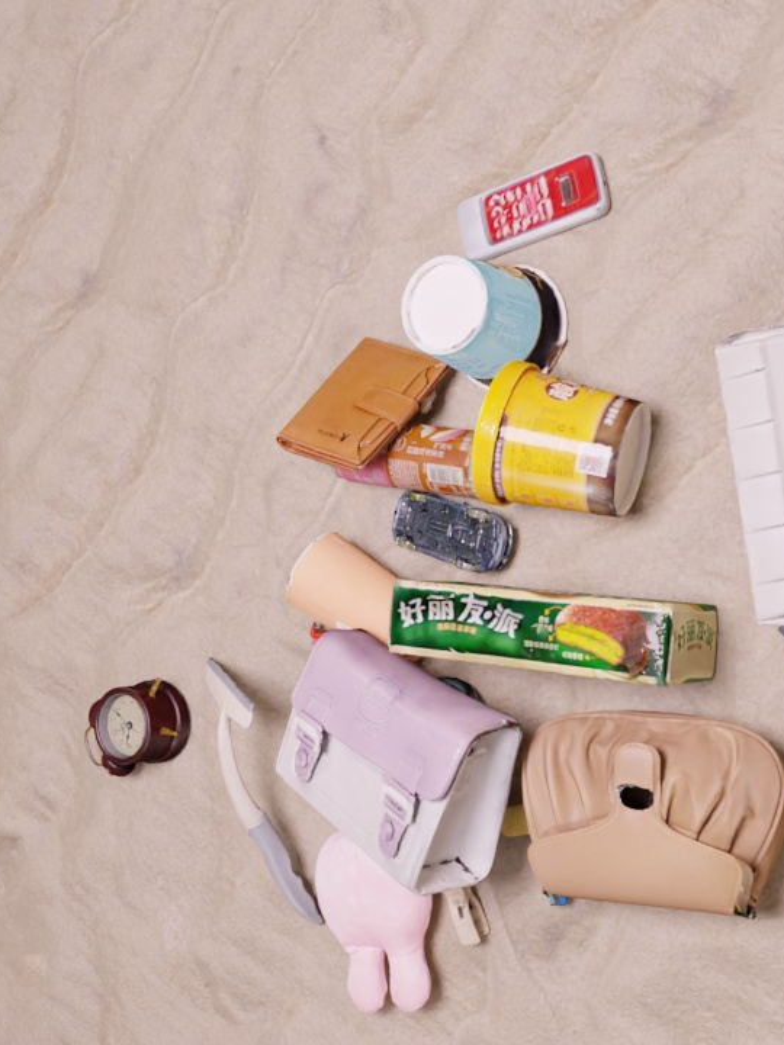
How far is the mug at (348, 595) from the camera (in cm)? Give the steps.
Edge pixels: (290, 572), (392, 599)
Actual span ~ 9.3 cm
Span in pixels = sqrt((392 - 290)**2 + (599 - 572)**2) = 106 px
Focal length ~ 1330 px
Distance = focal length * actual span / span in pixels = 1330 * 9.3 / 106 = 116.7 cm
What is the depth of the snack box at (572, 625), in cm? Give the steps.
Edge pixels: (391, 619), (717, 648)
Actual span ~ 25.9 cm
Span in pixels = sqrt((717 - 391)**2 + (648 - 619)**2) = 327 px
Distance = focal length * actual span / span in pixels = 1330 * 25.9 / 327 = 105.3 cm
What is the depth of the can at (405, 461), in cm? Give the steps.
Edge pixels: (334, 471), (474, 491)
Actual span ~ 12.2 cm
Span in pixels = sqrt((474 - 334)**2 + (491 - 471)**2) = 141 px
Distance = focal length * actual span / span in pixels = 1330 * 12.2 / 141 = 115.1 cm
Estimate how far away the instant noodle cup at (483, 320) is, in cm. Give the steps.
Edge pixels: (401, 320), (567, 320)
Actual span ~ 13.6 cm
Span in pixels = 567 - 401 = 166 px
Distance = focal length * actual span / span in pixels = 1330 * 13.6 / 166 = 109.0 cm
